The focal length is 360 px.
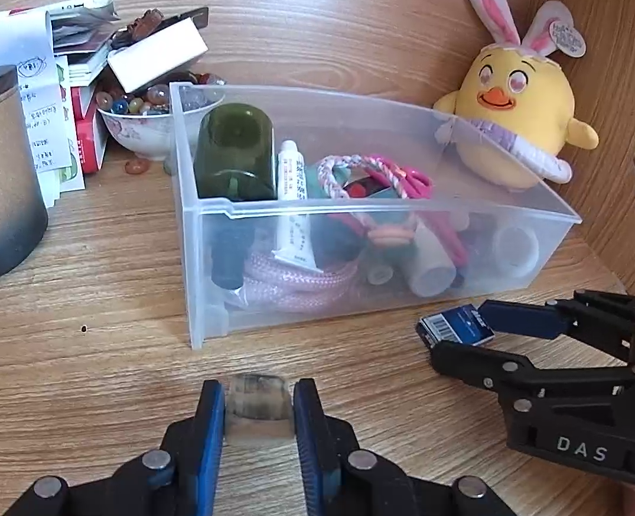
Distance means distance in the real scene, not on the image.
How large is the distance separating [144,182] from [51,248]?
9.3 centimetres

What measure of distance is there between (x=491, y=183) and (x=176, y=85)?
0.851 ft

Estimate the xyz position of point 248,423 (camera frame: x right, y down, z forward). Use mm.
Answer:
(-22, 55, 111)

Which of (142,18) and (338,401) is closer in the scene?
(338,401)

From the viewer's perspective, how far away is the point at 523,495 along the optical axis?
0.130 metres

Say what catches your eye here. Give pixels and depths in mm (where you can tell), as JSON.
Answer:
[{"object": "small clear eraser-like block", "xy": [259, 400]}, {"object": "wooden desk", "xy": [25, 344], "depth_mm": 132}]

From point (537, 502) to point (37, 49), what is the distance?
0.372 m

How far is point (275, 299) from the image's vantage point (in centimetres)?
16.0

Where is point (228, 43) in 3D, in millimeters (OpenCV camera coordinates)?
(-78, -215, 306)

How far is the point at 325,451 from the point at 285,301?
93 millimetres

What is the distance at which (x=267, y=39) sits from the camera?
31.9cm

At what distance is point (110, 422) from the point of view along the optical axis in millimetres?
119

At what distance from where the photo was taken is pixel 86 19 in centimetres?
16.6

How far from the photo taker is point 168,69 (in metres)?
0.236

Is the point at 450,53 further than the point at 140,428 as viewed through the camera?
Yes

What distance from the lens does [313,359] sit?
16.9 centimetres

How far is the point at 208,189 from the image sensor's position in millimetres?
155

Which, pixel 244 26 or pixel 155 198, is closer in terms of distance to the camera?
pixel 155 198
